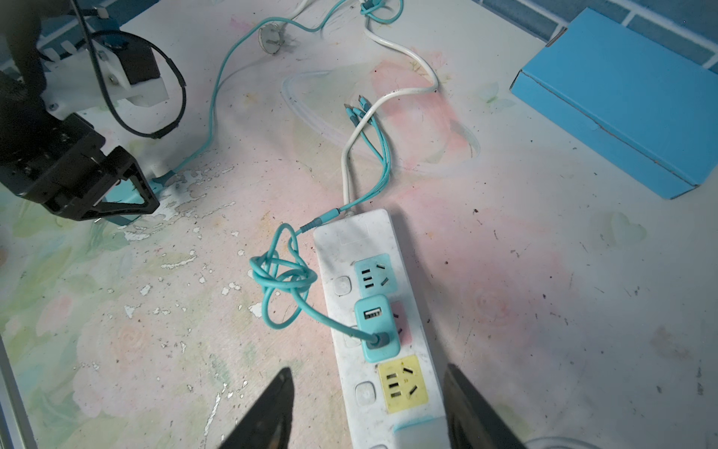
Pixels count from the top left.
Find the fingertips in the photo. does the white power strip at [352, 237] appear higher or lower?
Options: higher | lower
higher
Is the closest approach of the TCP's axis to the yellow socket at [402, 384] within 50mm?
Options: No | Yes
No
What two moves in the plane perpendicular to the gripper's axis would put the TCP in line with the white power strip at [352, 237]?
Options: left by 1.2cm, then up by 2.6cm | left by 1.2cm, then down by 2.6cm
left by 1.2cm, then down by 2.6cm
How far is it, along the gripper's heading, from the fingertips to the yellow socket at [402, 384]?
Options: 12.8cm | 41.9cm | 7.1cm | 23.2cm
7.1cm
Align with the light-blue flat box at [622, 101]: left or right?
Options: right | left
right
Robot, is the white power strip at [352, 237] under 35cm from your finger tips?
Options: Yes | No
Yes
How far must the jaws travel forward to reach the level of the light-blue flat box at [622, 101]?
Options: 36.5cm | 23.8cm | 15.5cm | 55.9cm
23.8cm
